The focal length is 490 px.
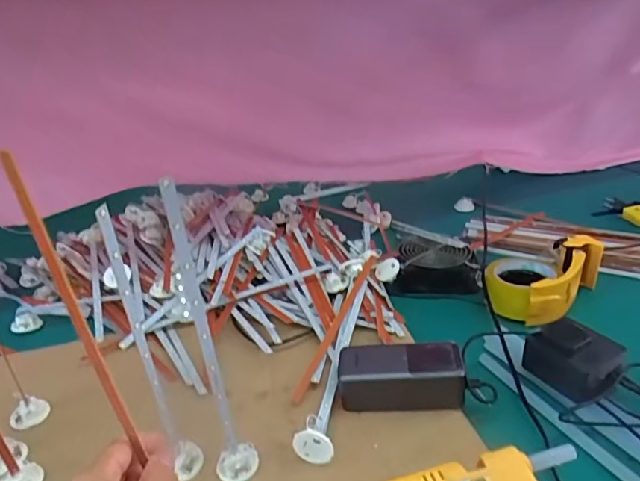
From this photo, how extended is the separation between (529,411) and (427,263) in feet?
0.912

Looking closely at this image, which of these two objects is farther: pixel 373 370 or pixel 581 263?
pixel 581 263

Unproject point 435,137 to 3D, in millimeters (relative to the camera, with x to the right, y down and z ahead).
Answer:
(265, -234, 1125)

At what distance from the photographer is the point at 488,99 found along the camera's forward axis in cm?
106.2

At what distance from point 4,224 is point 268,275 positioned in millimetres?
521

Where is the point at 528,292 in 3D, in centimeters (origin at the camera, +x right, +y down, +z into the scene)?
(27.5, 6.8, 64.9)

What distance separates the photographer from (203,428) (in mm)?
517

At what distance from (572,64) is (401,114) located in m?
0.382

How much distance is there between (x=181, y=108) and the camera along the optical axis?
3.060 ft

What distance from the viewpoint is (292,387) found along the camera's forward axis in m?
0.564

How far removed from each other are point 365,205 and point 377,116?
188mm

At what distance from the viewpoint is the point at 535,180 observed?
115.4cm

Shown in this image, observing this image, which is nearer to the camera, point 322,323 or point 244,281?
point 322,323

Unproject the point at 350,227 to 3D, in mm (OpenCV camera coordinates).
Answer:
(57, -24, 922)

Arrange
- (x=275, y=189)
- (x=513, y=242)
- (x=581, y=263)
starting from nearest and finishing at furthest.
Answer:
(x=581, y=263), (x=513, y=242), (x=275, y=189)

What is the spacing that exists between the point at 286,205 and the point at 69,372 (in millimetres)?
521

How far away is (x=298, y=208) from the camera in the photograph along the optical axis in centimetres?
99.8

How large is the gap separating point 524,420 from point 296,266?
372 mm

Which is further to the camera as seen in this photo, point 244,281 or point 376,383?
point 244,281

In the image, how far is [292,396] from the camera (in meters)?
0.552

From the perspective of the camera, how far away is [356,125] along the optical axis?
104.3 centimetres

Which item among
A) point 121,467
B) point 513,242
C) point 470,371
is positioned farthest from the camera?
point 513,242

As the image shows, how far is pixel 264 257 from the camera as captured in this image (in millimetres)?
793
